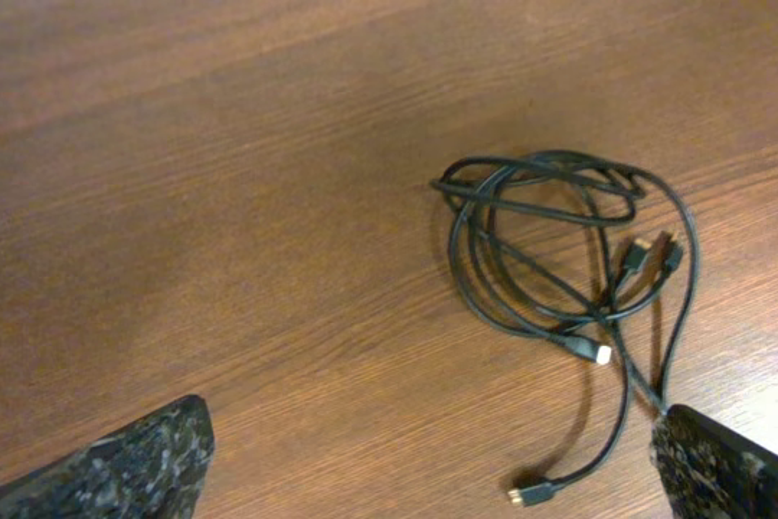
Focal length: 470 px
Q1. The small plug seen at (532, 495), relative to the gripper: left side or right side? Reply in plain English.
A1. The side of the gripper that the small plug seen at (532, 495) is on is the right.

Q2. Along the gripper's pointing direction, would the small plug seen at (532, 495) lie beyond a 72 millimetres advance?
A2. yes

